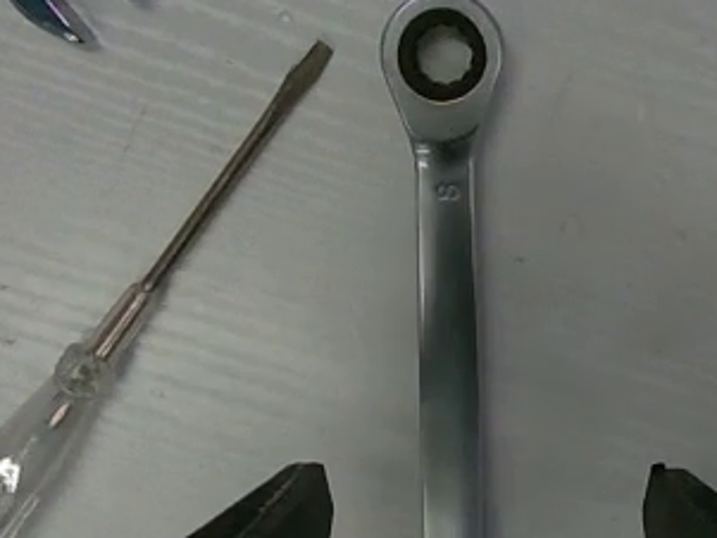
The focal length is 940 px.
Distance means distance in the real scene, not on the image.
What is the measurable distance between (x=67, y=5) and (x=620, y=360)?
0.106m

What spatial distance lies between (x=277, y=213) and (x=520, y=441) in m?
0.059

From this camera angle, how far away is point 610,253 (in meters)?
0.155

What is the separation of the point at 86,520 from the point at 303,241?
7.0 centimetres

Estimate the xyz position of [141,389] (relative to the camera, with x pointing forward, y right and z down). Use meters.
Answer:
(0.172, -0.038, 0.022)

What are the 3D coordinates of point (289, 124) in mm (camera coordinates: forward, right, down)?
(157, -11, -23)

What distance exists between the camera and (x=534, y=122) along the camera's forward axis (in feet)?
0.497

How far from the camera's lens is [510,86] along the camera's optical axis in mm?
151

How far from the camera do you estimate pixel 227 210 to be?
16.2 centimetres

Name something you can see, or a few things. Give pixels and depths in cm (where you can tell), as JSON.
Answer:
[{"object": "silver ratchet wrench", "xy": [444, 360], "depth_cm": 16.1}, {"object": "clear-handled screwdriver", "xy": [86, 384]}]

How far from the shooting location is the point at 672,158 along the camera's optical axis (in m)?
0.150

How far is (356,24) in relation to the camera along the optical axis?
151mm

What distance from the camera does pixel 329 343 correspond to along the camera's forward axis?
16.6 cm

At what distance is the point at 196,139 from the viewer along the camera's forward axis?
0.522ft

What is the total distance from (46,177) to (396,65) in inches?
2.42

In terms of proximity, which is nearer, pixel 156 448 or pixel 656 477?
pixel 656 477
